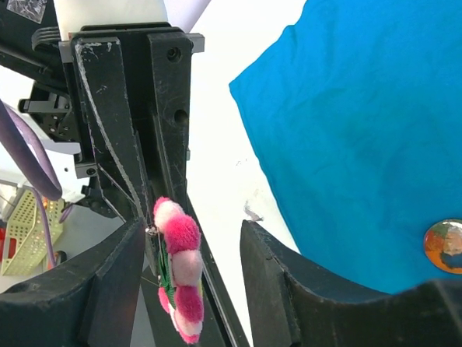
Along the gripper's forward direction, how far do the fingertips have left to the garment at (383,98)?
8.4 in.
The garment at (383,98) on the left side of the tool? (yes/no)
No.
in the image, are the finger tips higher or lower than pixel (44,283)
Higher.
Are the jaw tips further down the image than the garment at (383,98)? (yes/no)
Yes.
